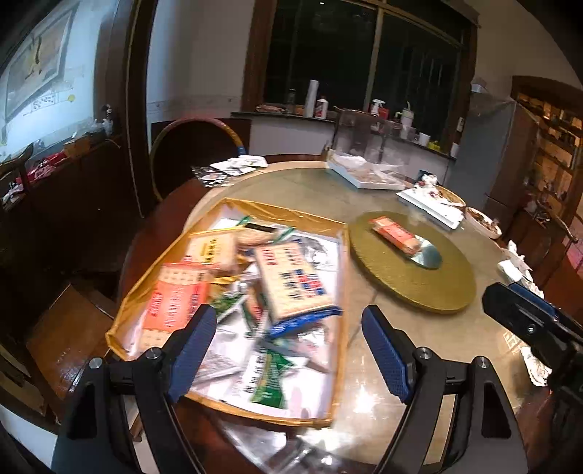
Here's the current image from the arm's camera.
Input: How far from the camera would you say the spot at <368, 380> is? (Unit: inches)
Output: 9.0 inches
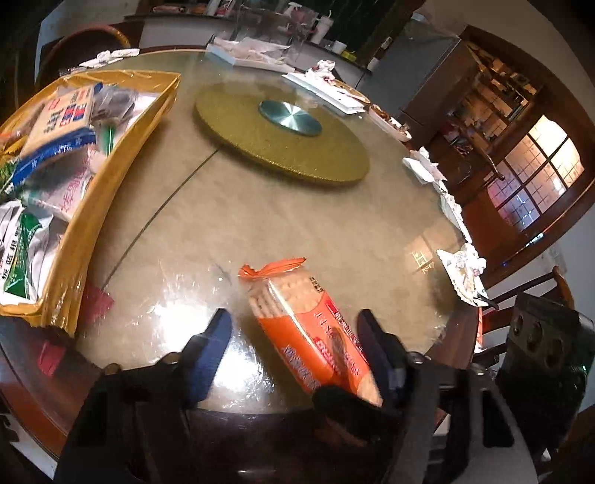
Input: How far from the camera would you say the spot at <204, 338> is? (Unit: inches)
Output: 3.5 inches
